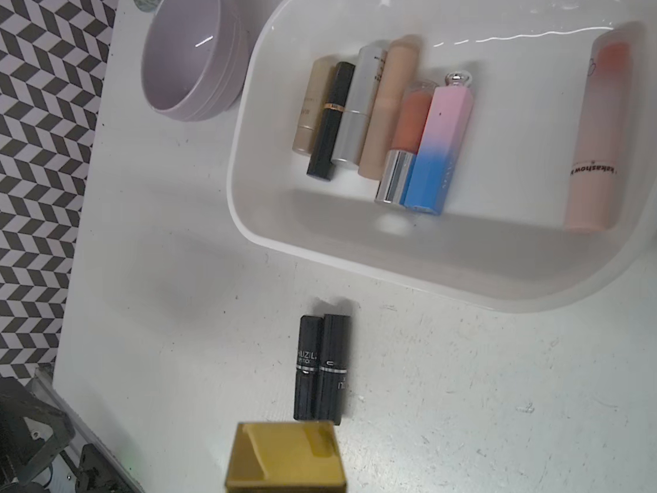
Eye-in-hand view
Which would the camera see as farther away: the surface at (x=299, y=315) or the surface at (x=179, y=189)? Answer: the surface at (x=179, y=189)
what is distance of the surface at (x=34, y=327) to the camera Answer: 561 mm
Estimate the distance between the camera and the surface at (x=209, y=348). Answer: 361 mm
